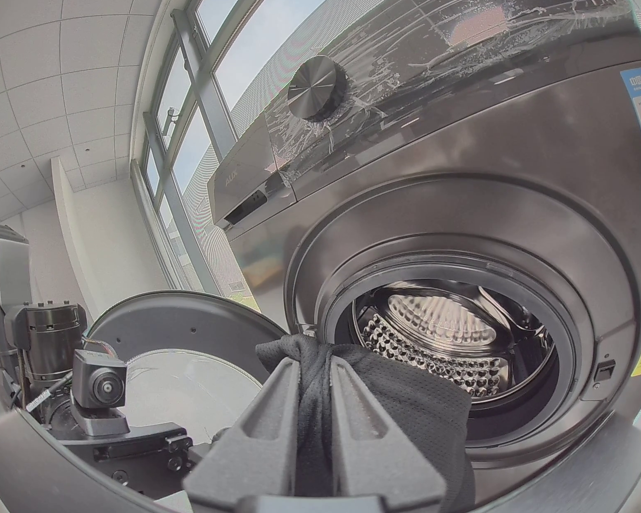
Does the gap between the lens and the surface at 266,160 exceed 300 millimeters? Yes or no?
no

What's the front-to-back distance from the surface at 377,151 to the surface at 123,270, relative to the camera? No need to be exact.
2535 millimeters

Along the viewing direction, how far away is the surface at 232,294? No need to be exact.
2192 millimeters

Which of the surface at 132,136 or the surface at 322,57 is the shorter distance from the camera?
the surface at 322,57

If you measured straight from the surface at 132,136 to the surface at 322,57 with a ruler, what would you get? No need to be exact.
3746 millimeters

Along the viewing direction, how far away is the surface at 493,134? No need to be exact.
106 millimeters

